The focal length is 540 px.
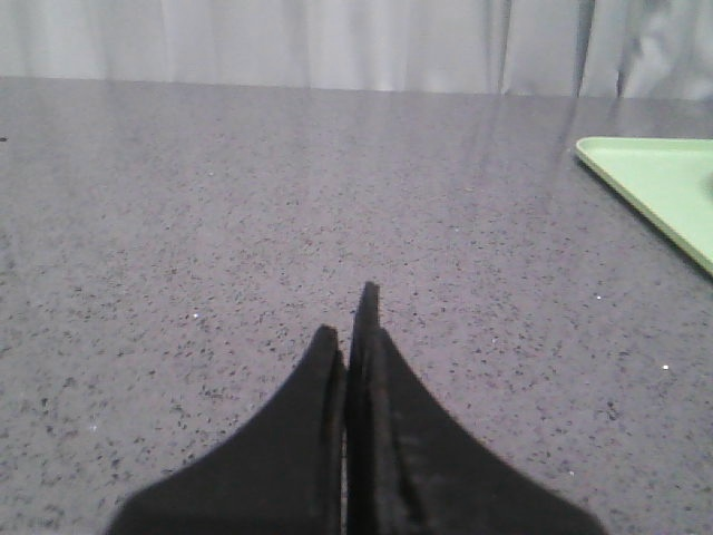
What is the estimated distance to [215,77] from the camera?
72.5cm

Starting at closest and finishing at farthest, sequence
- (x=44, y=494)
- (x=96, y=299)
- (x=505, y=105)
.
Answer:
1. (x=44, y=494)
2. (x=96, y=299)
3. (x=505, y=105)

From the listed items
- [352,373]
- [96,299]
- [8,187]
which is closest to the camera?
[352,373]

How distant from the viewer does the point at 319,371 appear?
3.92 inches

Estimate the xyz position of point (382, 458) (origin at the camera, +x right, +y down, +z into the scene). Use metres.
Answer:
(0.003, 0.029, 0.074)

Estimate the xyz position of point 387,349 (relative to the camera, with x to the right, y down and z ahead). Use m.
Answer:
(0.006, 0.021, 0.106)

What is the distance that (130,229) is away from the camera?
1.198 feet

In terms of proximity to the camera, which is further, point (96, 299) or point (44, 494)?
point (96, 299)

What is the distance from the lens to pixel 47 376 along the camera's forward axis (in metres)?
0.24

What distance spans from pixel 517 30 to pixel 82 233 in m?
0.58

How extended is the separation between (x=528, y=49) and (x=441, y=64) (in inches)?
4.45

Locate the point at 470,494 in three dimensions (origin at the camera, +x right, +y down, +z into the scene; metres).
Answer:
(0.013, 0.029, 0.063)

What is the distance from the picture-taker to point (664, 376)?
0.26 metres

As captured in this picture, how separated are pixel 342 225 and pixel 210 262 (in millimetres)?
97

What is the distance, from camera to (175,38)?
2.293 ft

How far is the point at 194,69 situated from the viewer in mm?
719

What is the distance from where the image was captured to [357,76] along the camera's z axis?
73.2 cm

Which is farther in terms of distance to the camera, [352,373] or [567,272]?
[567,272]

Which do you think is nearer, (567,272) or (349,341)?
(349,341)

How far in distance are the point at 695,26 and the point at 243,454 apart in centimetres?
84.7

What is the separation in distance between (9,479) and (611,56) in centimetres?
77.9

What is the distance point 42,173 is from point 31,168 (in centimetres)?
1.5

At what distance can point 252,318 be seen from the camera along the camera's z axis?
0.28 m
